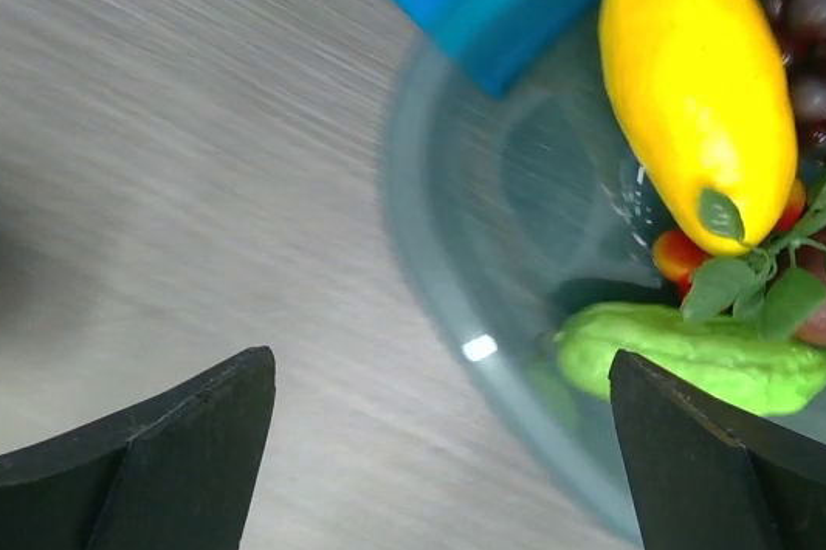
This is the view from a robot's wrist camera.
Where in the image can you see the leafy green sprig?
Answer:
x=774, y=270
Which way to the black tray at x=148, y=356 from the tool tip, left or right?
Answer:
I don't see a black tray.
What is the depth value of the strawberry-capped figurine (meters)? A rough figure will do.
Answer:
The camera can't see the strawberry-capped figurine from here.
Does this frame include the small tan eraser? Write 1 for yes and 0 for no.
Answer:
0
